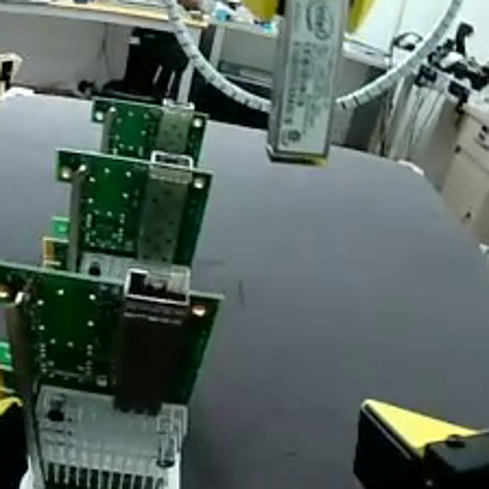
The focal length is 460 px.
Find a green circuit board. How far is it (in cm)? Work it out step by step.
Pixel: (140, 129)
Edges: (103, 126), (203, 137)
Size in pixels = √((203 − 103)² + (137 − 126)²) = 101 px
True size ≈ 5.6 cm
Depth = focal length × true size / size in pixels = 460 × 5.6 / 101 = 25.5 cm
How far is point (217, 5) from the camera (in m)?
2.507
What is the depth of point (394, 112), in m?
2.576
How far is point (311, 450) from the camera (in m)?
0.248
